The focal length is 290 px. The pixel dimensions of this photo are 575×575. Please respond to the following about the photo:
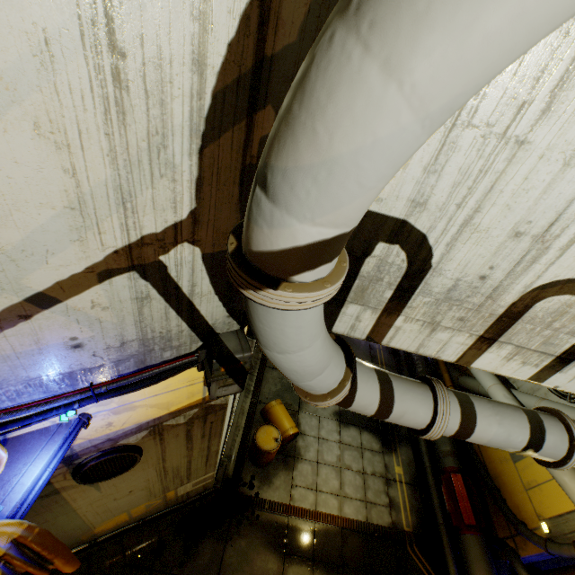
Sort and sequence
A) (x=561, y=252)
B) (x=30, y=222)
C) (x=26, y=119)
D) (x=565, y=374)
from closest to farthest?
(x=26, y=119), (x=30, y=222), (x=561, y=252), (x=565, y=374)

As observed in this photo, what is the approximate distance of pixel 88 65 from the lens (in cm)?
145

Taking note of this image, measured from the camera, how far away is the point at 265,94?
1885 millimetres

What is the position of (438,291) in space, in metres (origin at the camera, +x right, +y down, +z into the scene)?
(1.40, 0.04, 2.65)

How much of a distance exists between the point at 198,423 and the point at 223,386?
159cm

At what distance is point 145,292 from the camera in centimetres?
248

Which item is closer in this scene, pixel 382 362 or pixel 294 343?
pixel 294 343

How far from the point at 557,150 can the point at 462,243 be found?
788mm

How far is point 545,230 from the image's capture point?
7.19 ft

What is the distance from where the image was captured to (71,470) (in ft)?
12.3

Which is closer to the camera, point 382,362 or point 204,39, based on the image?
point 204,39

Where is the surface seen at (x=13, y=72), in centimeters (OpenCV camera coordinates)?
(-129, -101, 135)

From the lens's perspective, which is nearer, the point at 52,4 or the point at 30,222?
the point at 52,4

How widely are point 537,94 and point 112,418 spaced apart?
4.81 meters

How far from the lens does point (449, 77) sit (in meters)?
0.77

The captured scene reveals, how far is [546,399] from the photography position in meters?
7.27

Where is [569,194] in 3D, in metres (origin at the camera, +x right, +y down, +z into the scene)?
(1.98, -0.65, 2.02)

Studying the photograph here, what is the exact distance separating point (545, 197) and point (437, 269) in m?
0.85

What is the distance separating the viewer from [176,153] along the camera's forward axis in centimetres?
189

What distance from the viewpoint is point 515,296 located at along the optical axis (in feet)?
8.47

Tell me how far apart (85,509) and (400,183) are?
657 cm

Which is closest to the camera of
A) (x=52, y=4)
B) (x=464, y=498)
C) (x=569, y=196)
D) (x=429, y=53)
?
(x=429, y=53)

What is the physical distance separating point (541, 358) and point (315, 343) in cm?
272
